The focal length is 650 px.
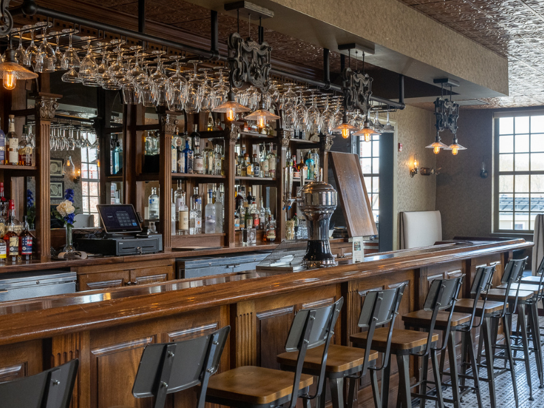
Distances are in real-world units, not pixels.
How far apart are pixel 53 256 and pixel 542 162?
314 inches

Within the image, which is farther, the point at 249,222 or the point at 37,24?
the point at 249,222

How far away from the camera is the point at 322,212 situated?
3992mm

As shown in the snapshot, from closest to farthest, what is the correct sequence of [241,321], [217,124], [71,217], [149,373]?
[149,373]
[241,321]
[71,217]
[217,124]

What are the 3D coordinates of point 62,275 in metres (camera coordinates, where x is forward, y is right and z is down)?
(4.37, -1.42, 0.48)

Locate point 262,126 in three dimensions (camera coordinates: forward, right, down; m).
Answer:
(4.43, -0.07, -0.53)

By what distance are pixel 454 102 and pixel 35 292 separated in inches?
192

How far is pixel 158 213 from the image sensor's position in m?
5.80

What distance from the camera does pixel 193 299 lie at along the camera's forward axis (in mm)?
2686

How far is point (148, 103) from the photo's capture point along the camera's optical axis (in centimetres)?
389

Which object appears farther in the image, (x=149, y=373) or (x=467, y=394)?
(x=467, y=394)

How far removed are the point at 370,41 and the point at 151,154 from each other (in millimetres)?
2266

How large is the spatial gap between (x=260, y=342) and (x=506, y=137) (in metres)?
8.17

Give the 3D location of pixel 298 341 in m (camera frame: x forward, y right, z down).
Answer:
(2.65, 0.11, 0.56)

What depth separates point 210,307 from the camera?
296 cm

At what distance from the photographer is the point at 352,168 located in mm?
7125

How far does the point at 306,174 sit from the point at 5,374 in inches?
212

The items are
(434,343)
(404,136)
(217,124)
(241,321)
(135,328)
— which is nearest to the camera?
(135,328)

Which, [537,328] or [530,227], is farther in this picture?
[530,227]

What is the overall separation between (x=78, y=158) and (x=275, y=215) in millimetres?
2633

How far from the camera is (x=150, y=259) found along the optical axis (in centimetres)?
512

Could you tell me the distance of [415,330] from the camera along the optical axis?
4309 millimetres

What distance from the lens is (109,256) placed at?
189 inches
